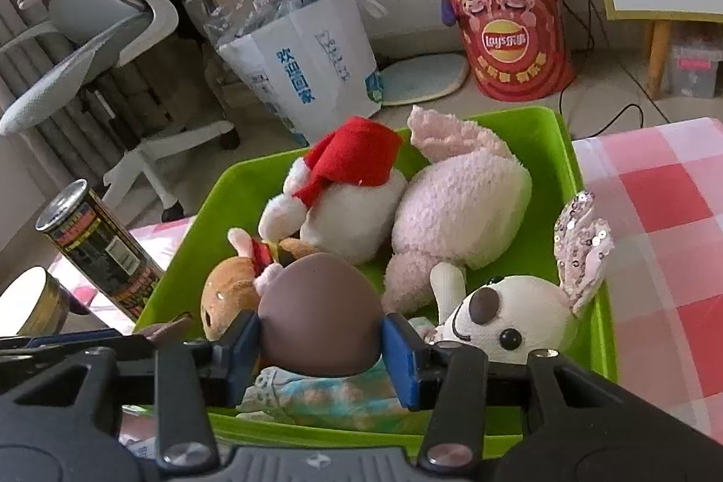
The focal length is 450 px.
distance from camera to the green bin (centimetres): 25
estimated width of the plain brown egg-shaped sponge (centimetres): 4
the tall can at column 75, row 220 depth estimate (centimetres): 28
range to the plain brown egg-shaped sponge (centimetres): 13
